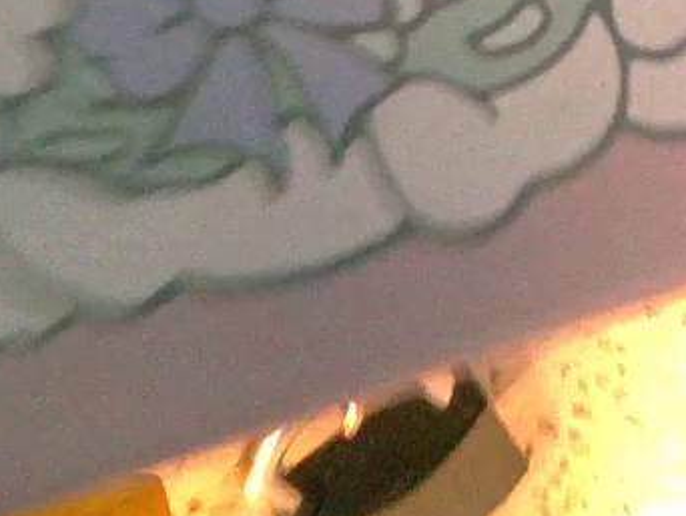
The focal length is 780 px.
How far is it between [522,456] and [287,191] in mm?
77

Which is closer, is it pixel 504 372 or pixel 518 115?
pixel 518 115

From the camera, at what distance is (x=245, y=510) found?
125 millimetres

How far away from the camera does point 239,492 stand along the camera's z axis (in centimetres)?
12.5

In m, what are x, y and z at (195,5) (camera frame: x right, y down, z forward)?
(-0.010, -0.017, 0.053)

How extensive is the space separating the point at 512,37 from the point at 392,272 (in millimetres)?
18

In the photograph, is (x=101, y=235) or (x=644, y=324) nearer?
(x=101, y=235)

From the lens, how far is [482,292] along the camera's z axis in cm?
5.2

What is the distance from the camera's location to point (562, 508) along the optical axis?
12.6 centimetres

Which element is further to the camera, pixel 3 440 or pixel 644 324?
pixel 644 324

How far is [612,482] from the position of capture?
12.6 cm

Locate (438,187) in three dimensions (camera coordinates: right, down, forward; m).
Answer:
(0.006, -0.005, 0.052)

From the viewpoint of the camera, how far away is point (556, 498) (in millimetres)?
126

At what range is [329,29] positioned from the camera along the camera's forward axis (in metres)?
0.053

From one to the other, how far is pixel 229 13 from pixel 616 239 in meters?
0.030

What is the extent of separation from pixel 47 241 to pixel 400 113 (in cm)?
2.4

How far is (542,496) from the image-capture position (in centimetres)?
12.6

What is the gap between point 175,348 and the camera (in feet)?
0.171

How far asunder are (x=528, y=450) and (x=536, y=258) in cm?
8.3

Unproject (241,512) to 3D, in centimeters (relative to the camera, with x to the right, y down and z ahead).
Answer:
(-1.5, 4.0, 12.5)
